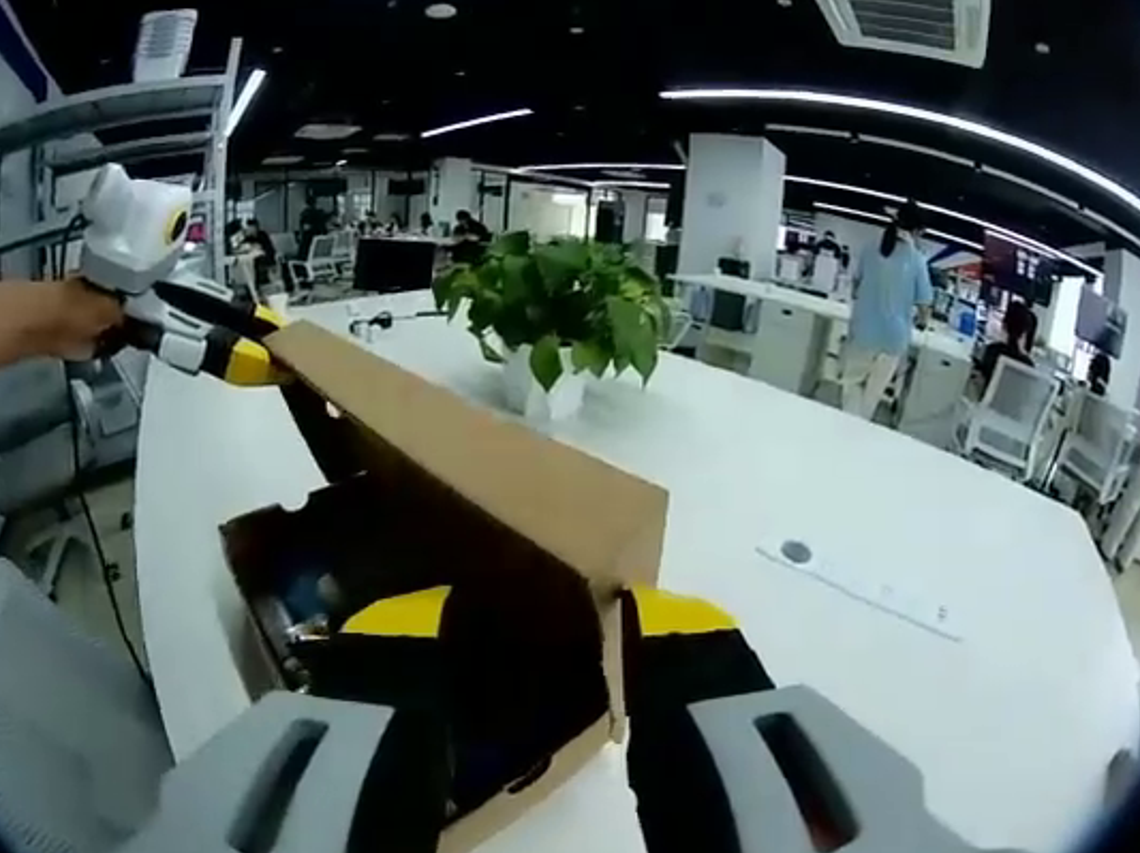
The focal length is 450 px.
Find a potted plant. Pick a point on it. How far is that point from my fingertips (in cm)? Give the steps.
Where the fingertips would meet: at (574, 578), depth ≈ 12.8 cm
Potted plant: at (574, 315), depth ≈ 63.7 cm
Ahead = object depth − fingertip depth = 63.7 − 12.8 = 50.9 cm
Right of the fingertips ≈ 4.1 cm
Down from the fingertips ≈ -16.9 cm
Straight-line distance = √(ahead² + right² + down²) = √(50.9² + 4.1² + (-16.9)²) = 53.8 cm
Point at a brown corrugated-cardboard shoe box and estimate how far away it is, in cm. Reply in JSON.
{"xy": [499, 503], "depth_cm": 12.8}
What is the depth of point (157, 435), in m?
0.566
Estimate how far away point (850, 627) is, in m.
0.320
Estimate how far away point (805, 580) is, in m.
0.391
